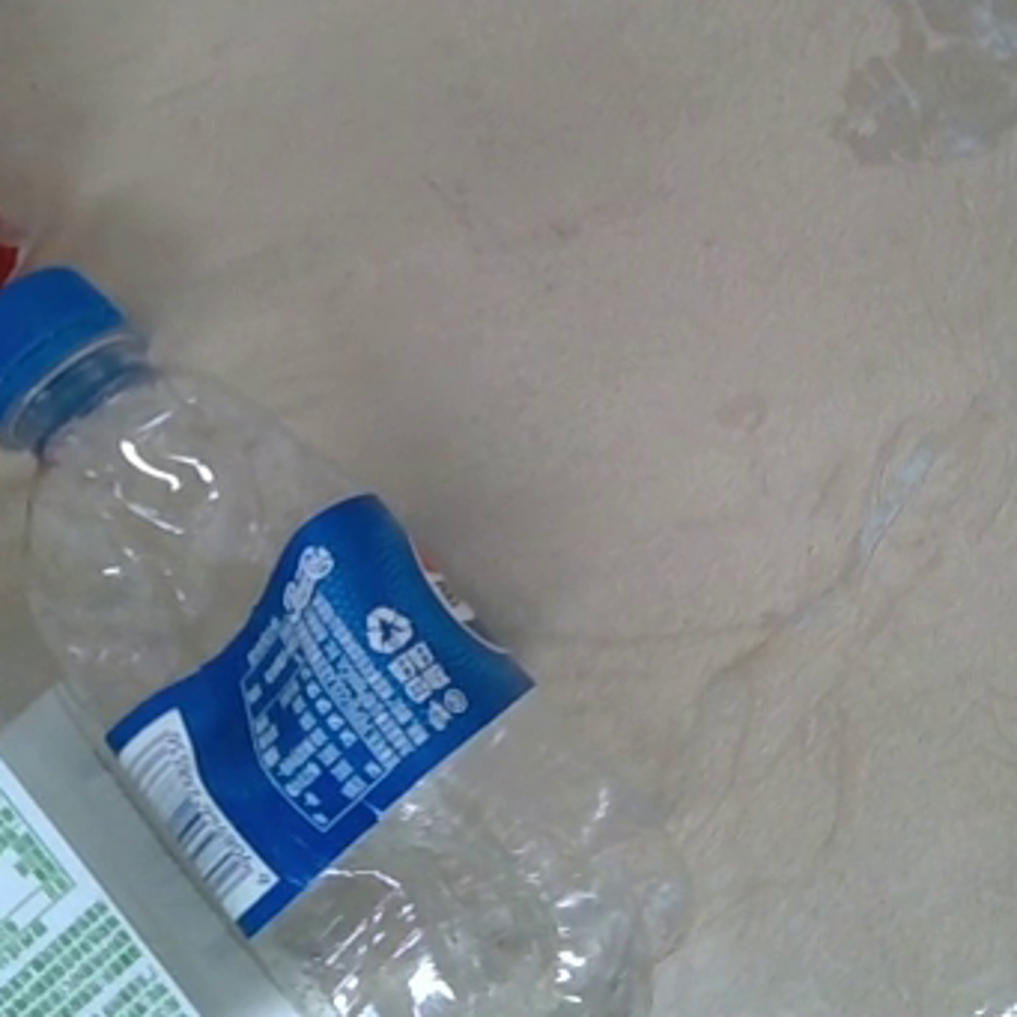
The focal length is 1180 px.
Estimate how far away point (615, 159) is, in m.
0.231
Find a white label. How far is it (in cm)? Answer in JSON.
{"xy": [37, 1000], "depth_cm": 17.8}
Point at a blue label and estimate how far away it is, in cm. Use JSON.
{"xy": [353, 681], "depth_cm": 17.3}
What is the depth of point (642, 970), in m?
0.170
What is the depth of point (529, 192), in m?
0.232
